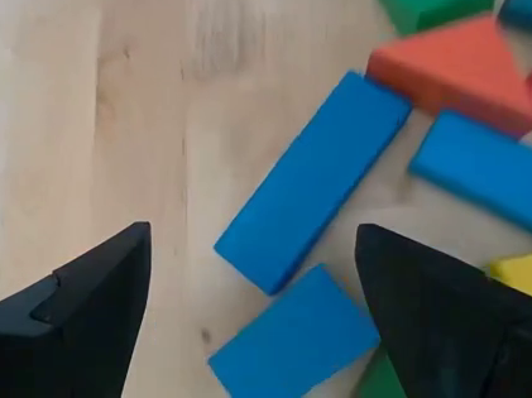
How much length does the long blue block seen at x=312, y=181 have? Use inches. 3.5 inches
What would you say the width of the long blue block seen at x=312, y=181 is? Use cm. 2.9 centimeters
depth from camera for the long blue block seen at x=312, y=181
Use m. 0.155 meters
